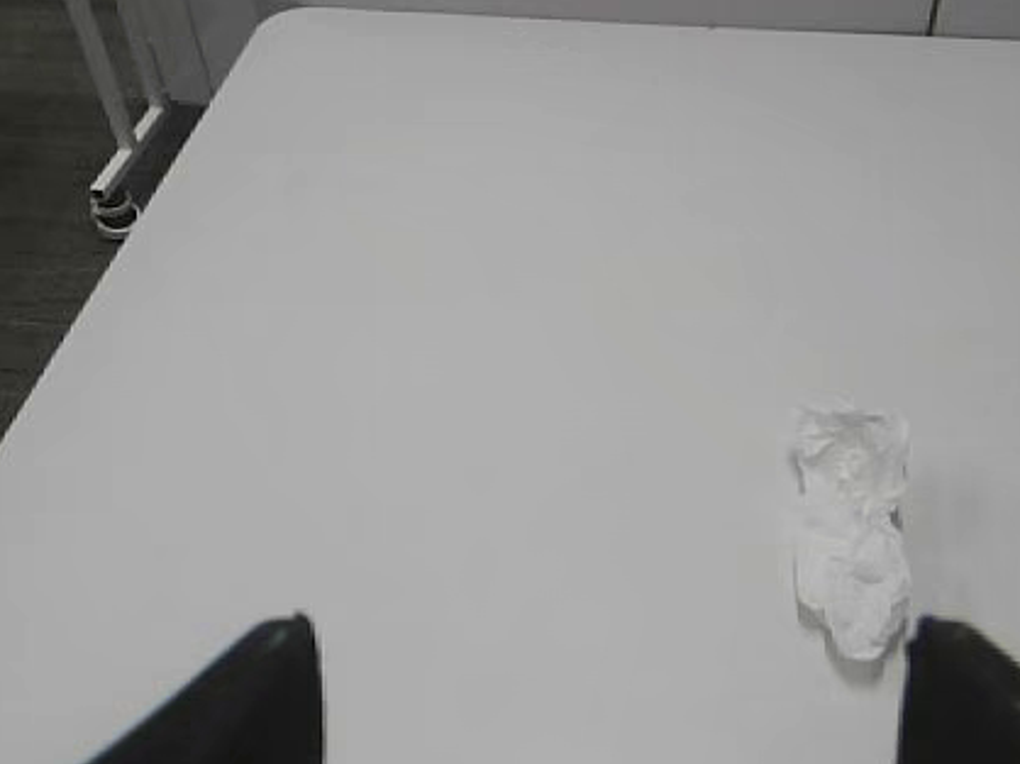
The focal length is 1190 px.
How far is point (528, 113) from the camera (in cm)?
64.5
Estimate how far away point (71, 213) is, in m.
1.761
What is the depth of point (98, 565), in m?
0.438
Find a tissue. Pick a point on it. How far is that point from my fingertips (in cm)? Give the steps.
Where the fingertips would meet: pixel (610, 716), depth ~ 12.0 cm
Tissue: pixel (850, 452), depth ~ 44.4 cm
Forward = object depth - fingertip depth = 44.4 - 12.0 = 32.4 cm
Right of the fingertips ~ 9.5 cm
Down from the fingertips ~ -1.0 cm
Straight-line distance = sqrt(forward**2 + right**2 + down**2) = sqrt(32.4**2 + 9.5**2 + (-1.0)**2) = 33.8 cm
